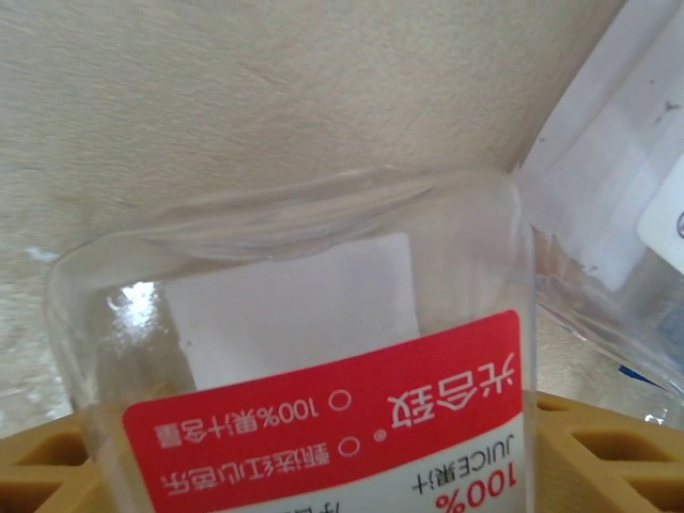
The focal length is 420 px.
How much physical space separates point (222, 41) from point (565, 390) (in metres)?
0.132

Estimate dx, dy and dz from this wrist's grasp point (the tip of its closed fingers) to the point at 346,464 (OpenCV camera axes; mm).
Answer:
(0, -7, -39)

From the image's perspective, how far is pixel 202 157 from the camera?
86mm

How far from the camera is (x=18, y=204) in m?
0.081

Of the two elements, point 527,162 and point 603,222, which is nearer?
point 603,222

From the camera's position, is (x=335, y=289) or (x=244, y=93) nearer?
(x=335, y=289)

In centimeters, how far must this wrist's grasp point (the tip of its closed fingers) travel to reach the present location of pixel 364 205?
4.5

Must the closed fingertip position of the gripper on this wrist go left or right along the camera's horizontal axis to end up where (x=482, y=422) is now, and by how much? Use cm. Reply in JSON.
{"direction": "right", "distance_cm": 2.0}

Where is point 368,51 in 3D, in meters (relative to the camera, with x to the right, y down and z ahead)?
(0.007, -0.043, 0.089)

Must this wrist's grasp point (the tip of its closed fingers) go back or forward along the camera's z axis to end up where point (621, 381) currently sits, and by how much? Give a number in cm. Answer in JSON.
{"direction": "forward", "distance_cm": 3.6}

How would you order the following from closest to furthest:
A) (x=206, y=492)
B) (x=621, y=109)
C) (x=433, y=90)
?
(x=206, y=492) → (x=621, y=109) → (x=433, y=90)

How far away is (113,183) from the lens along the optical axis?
8.4 cm

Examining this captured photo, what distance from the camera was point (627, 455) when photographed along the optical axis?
0.069 metres

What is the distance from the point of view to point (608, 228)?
0.071 metres

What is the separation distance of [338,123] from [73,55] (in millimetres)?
52

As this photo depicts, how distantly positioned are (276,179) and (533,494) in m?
0.075

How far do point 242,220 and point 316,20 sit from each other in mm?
44

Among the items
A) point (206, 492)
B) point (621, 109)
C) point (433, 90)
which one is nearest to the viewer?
point (206, 492)

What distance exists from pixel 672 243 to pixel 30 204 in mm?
117

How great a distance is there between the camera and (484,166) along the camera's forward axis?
4.00 inches

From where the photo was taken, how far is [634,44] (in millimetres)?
103

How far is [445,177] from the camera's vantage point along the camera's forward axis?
99mm

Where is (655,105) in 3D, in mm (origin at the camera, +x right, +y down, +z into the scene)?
(53, -25, 69)

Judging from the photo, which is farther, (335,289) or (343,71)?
(343,71)

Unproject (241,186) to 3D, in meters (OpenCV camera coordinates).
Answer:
(-0.021, -0.014, 0.090)

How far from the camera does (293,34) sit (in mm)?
85
